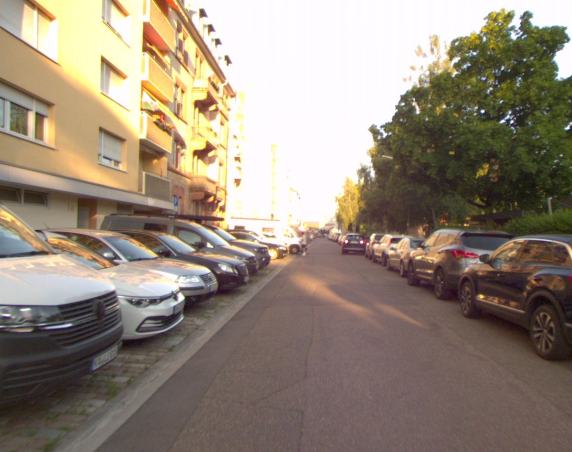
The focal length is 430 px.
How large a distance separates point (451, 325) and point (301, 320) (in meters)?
2.77

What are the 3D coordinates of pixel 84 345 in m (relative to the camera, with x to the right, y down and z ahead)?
(-1.68, 1.03, 3.86)

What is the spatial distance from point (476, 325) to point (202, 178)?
80.0 ft

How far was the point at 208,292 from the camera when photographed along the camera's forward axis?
8.19 m

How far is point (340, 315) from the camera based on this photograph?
847cm

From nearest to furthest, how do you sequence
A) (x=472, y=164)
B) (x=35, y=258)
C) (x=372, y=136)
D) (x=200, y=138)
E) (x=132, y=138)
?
(x=35, y=258) → (x=472, y=164) → (x=132, y=138) → (x=372, y=136) → (x=200, y=138)

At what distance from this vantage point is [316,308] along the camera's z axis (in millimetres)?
9234

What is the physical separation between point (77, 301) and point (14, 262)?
2.49 feet

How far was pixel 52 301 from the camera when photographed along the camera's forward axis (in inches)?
150

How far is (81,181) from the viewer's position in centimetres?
1635

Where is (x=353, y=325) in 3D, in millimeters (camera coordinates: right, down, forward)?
(1260, 1778, 7606)

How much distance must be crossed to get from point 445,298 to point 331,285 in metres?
4.30

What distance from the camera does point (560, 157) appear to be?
17.1 meters

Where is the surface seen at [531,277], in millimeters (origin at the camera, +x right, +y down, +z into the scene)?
(3277, 684, 5409)

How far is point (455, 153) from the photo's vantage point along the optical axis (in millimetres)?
21850

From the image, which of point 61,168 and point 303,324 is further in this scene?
point 61,168

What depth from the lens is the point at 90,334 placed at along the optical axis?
408 centimetres

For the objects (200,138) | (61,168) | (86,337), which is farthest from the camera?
(200,138)

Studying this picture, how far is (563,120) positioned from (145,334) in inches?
735

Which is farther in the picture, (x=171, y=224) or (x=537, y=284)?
(x=171, y=224)

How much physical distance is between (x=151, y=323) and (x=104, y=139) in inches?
571

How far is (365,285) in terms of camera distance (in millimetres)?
13271

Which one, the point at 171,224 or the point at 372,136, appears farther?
the point at 372,136
